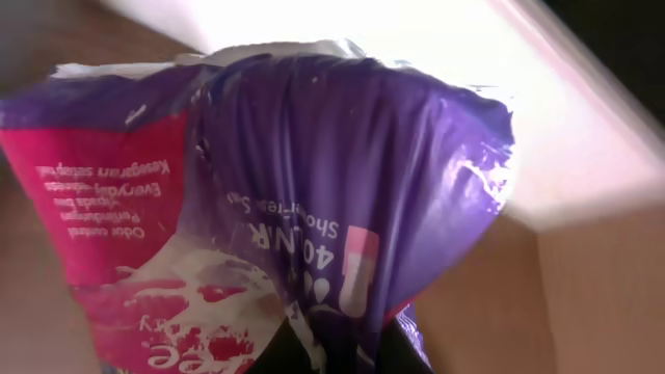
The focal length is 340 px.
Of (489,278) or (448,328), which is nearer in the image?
(448,328)

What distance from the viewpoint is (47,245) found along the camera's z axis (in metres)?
0.38

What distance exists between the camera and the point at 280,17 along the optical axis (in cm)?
50.2

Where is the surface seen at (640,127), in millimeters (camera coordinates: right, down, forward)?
(618, -122, 675)

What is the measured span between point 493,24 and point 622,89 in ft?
1.03

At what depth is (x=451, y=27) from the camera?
19.56 inches

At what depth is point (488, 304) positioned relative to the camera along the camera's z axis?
79.7cm

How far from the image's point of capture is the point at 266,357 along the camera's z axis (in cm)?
5.9

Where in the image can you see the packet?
[301, 187]

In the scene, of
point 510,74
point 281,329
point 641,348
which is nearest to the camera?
point 281,329

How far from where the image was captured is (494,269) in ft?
2.80

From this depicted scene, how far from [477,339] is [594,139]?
1.637 feet

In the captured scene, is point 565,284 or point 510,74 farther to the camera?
point 565,284

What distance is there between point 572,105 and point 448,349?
0.53m

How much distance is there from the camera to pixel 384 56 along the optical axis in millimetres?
555

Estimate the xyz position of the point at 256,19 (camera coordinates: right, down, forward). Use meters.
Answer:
(-0.120, -0.255, 0.509)

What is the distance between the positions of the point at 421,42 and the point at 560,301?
839 mm

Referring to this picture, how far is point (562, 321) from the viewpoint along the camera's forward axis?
0.91 meters
